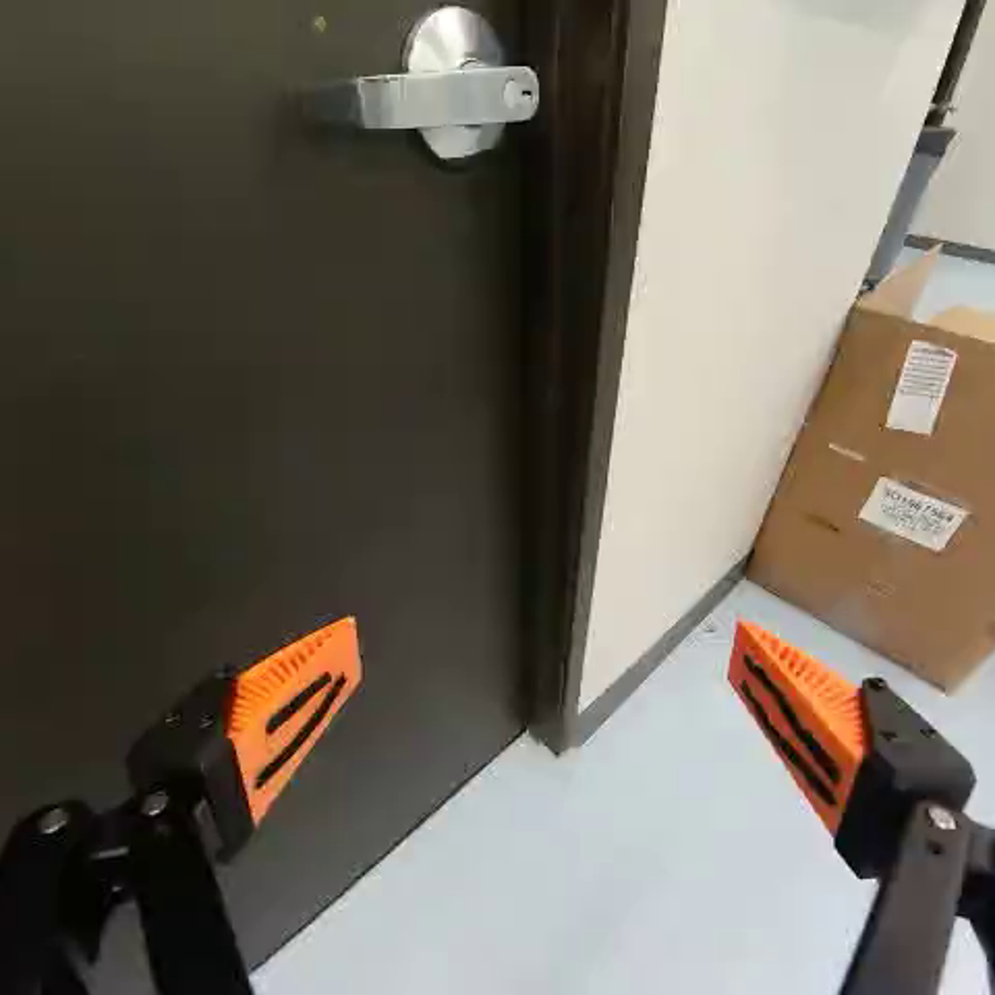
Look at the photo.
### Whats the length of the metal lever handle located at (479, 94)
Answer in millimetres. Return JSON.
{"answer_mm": 136}

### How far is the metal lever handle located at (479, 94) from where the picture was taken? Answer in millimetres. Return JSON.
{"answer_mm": 278}

